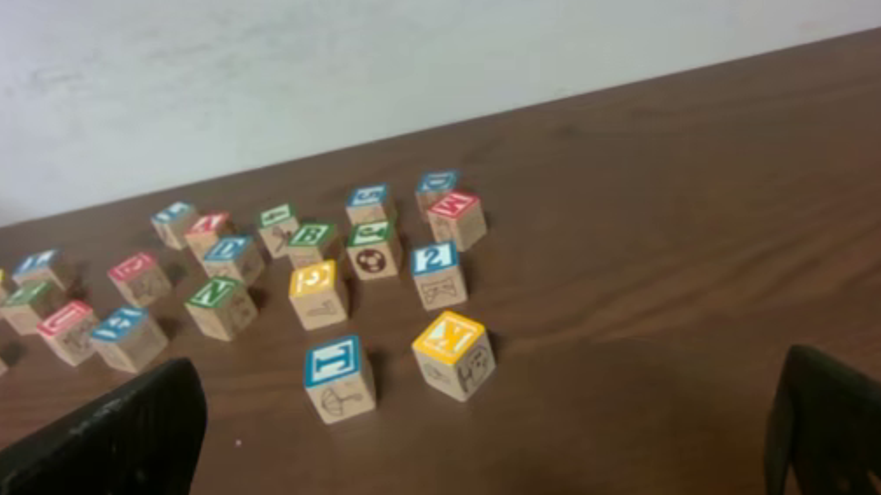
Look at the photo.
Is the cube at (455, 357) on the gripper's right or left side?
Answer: left
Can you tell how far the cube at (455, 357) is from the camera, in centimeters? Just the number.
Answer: 28.8
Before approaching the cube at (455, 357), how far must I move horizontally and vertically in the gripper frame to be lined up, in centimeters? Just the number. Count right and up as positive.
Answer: -1.3, -12.1
